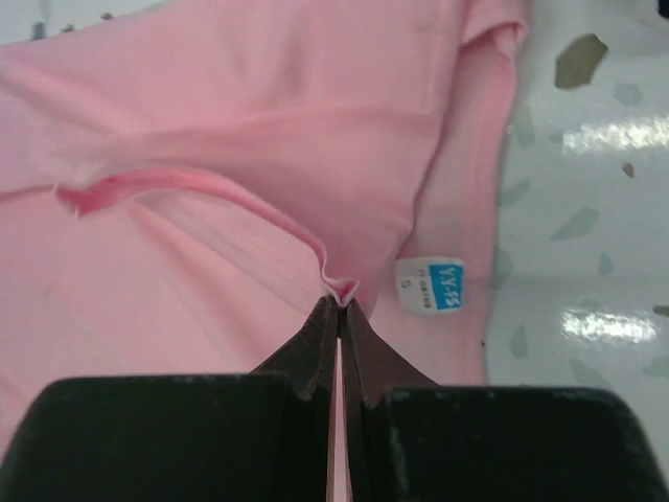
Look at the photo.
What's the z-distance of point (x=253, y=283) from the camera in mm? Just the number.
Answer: 210
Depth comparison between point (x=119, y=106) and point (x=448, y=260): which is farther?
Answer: point (x=119, y=106)
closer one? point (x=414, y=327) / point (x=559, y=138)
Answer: point (x=559, y=138)
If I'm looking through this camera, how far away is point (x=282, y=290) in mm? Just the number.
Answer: 202
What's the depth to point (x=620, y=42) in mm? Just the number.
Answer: 139
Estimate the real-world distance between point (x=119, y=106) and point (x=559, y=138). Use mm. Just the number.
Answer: 206
